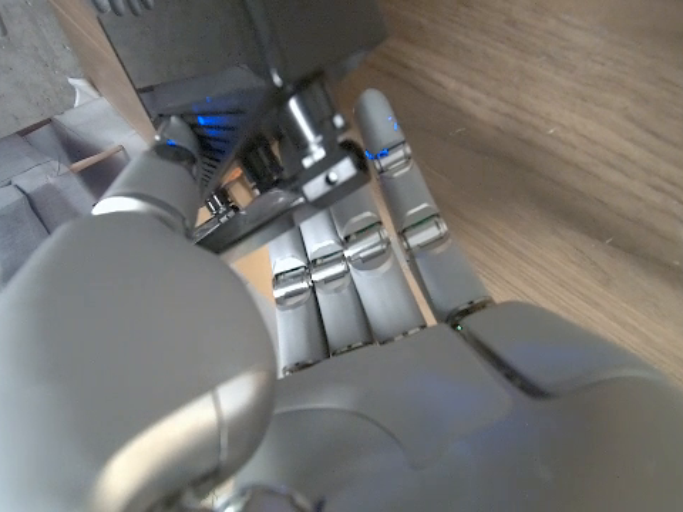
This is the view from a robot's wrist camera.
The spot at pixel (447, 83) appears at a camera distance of 0.164 m.
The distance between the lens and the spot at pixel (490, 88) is 0.154 m.
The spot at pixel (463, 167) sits 0.184 m from the camera.
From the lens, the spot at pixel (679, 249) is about 0.141 m away.
